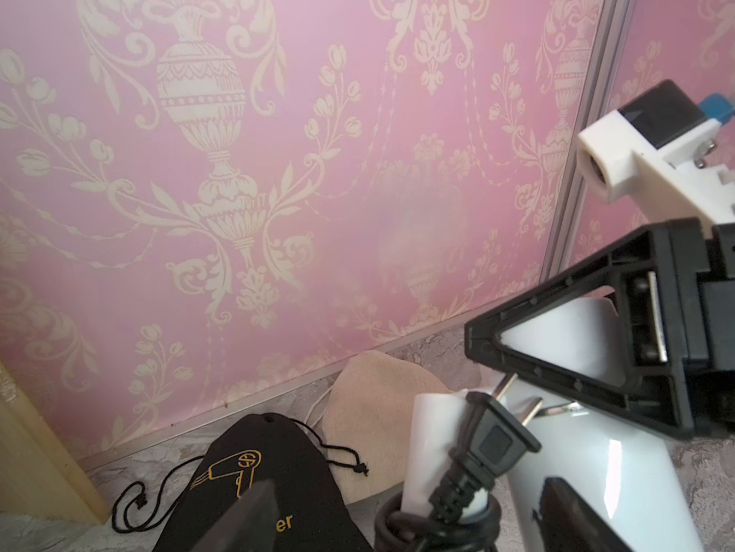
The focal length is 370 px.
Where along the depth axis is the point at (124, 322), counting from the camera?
~483 mm
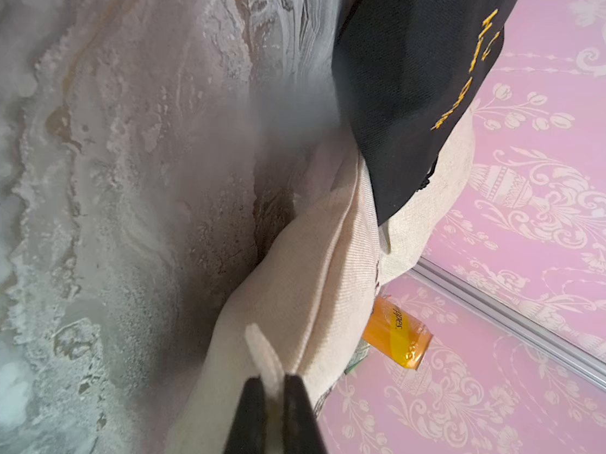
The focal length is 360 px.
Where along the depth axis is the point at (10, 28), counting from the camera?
~81 mm
